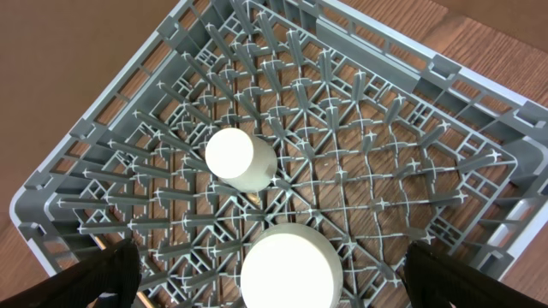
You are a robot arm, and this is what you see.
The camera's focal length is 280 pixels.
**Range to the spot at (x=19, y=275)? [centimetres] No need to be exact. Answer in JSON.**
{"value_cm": 47}

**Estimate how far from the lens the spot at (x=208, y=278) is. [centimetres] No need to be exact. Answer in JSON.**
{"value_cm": 36}

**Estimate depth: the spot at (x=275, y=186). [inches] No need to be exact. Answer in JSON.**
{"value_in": 15}

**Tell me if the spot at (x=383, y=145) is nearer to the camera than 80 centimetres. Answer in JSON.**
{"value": true}

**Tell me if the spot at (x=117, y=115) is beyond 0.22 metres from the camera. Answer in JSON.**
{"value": true}

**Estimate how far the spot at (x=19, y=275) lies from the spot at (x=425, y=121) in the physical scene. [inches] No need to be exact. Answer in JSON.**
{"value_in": 27}

